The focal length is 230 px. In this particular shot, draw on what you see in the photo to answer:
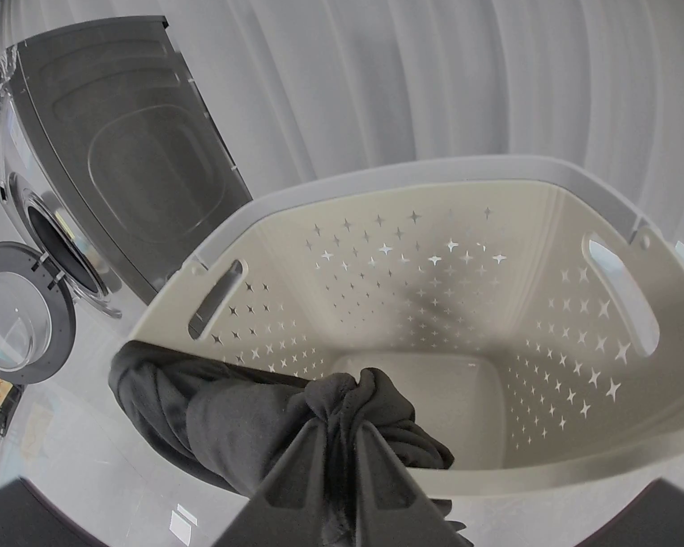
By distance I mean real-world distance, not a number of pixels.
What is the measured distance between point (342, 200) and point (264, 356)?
0.745 feet

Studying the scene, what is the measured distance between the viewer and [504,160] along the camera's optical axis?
7.54 inches

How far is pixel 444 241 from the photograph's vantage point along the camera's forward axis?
26.4 cm

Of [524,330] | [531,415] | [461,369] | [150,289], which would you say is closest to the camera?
[531,415]

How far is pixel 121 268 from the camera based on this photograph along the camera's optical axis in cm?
28.8

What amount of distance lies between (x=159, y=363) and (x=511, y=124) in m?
0.617

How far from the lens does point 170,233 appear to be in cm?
38.2

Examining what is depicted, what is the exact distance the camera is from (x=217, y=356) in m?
0.225

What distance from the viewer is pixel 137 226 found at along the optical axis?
1.042ft

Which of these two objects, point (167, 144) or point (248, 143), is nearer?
point (167, 144)

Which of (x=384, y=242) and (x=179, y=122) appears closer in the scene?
(x=384, y=242)

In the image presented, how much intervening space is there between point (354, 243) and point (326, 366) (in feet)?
0.874

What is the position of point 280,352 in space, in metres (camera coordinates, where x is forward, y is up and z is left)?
(0.325, -0.116, 0.091)

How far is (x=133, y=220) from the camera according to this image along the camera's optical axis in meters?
0.311

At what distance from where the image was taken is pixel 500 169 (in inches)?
7.73

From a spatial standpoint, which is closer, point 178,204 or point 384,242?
point 384,242

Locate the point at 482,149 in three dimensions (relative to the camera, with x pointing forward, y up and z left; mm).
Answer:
(415, 263, -291)

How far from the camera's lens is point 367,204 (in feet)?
0.858

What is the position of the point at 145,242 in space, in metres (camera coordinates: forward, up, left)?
(0.332, 0.063, 0.345)

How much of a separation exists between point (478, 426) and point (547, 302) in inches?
9.41

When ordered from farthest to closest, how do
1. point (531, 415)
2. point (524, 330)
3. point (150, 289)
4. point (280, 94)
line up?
1. point (280, 94)
2. point (150, 289)
3. point (524, 330)
4. point (531, 415)

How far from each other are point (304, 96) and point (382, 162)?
0.744ft

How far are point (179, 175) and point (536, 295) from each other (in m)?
0.634
